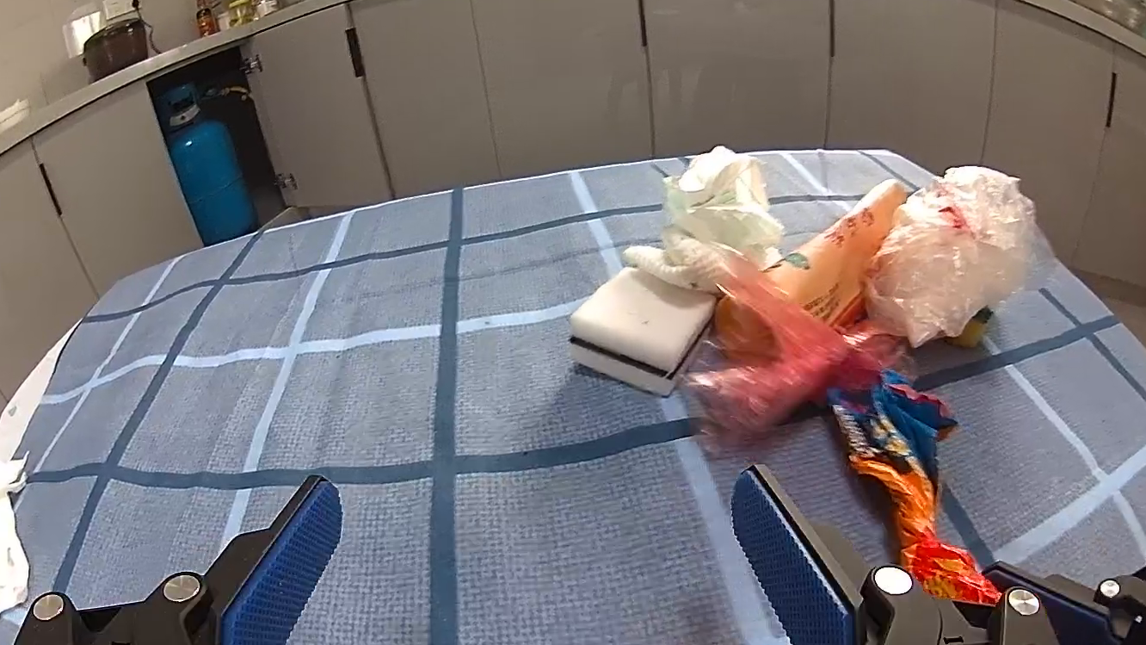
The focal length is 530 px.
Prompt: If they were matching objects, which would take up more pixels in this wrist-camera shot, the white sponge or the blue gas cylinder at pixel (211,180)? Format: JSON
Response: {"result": "the white sponge"}

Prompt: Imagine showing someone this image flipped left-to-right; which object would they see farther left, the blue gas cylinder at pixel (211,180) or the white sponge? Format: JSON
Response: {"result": "the white sponge"}

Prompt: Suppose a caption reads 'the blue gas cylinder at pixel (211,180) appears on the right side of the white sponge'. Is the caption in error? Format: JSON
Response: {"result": "yes"}

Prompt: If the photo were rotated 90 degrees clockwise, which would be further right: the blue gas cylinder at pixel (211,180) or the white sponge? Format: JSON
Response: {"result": "the blue gas cylinder"}

